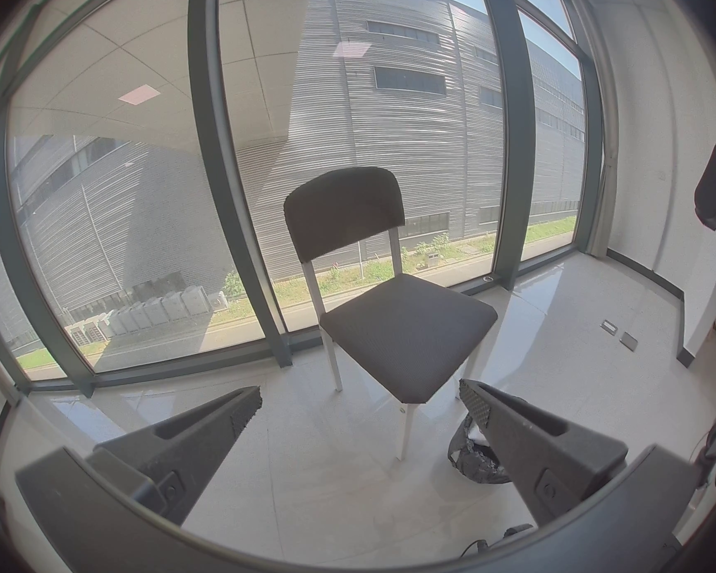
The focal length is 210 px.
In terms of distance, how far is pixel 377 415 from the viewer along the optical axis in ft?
2.432

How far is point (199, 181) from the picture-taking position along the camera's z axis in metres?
0.634

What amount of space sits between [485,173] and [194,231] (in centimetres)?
148.6

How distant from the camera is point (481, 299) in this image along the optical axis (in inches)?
49.52

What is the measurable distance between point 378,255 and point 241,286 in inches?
26.03

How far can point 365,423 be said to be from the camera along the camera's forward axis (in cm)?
71.9

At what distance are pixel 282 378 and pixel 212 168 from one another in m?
0.887

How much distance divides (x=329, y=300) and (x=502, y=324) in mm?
956

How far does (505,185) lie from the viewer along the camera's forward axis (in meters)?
1.081

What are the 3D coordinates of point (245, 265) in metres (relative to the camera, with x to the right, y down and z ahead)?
(-0.395, -0.073, 0.696)

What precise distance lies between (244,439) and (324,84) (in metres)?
1.392

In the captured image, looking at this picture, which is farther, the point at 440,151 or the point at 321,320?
the point at 440,151

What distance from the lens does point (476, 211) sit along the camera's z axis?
3.676 ft

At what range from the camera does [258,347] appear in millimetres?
1011

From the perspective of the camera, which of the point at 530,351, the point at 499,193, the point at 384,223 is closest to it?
the point at 384,223

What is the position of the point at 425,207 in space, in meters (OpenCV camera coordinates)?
(0.338, -0.392, 1.006)

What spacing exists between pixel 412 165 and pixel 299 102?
1.802 feet

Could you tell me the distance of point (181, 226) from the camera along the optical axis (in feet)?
2.240

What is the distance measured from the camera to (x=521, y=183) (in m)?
0.978

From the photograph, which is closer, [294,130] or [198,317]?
[294,130]

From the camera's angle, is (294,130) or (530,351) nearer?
(294,130)

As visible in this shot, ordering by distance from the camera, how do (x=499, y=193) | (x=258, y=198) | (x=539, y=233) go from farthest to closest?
(x=539, y=233), (x=499, y=193), (x=258, y=198)

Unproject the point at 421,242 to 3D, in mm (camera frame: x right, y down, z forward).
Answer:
(334, -232, 1092)
